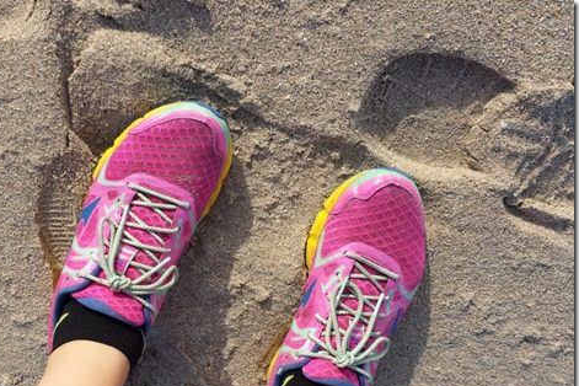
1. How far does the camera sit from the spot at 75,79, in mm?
626 mm from the camera.
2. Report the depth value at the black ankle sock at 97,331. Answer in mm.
The black ankle sock at 97,331 sits about 620 mm away.
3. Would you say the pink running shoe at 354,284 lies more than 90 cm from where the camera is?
No.
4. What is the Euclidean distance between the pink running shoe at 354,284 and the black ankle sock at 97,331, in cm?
approx 22.3 cm
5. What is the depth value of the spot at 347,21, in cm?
The camera is 61.4 cm from the spot at 347,21.
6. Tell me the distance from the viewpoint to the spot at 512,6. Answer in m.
Close to 0.606 m.
